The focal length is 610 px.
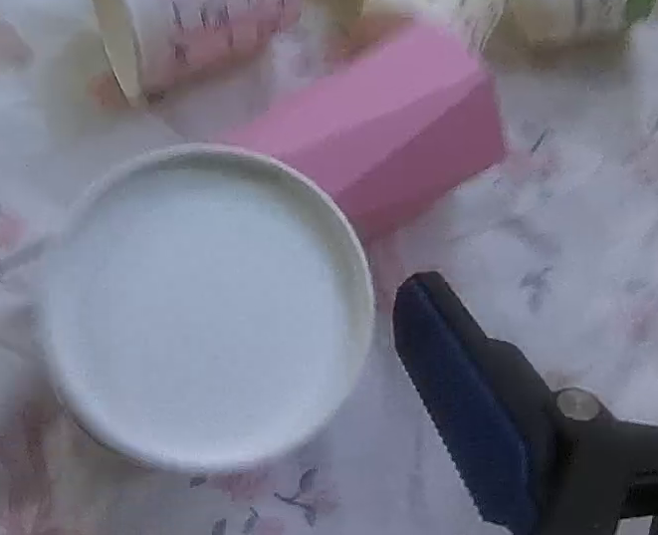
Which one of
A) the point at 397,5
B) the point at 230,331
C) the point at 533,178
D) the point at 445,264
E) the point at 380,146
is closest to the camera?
the point at 230,331

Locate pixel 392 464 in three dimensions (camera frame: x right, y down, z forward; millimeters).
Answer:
(28, 78, 235)

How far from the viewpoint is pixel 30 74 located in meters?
0.220

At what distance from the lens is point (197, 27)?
197 mm

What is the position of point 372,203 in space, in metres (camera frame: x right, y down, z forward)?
(0.015, -0.021, 0.206)

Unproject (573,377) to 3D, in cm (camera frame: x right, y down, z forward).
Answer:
(11.2, 5.4, 26.2)

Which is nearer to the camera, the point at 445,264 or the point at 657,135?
the point at 445,264

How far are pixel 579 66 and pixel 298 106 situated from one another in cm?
18.1

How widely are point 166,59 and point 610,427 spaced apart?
181 mm

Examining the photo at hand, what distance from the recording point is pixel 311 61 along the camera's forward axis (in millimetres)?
257

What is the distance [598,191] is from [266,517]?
0.686ft

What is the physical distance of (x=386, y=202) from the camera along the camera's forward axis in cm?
20.9

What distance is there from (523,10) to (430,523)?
0.745 ft

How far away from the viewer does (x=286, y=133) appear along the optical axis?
0.200 metres

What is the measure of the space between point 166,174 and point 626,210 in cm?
25.7

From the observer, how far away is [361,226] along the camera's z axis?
0.706ft

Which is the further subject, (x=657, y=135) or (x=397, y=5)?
(x=657, y=135)

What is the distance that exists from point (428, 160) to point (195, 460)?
5.49 inches

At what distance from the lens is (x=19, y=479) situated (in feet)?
0.633

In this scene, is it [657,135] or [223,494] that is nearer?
[223,494]

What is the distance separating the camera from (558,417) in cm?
8.5

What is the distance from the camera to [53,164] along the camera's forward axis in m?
0.217

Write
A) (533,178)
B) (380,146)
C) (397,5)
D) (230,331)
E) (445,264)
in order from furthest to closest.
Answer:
1. (533,178)
2. (445,264)
3. (397,5)
4. (380,146)
5. (230,331)
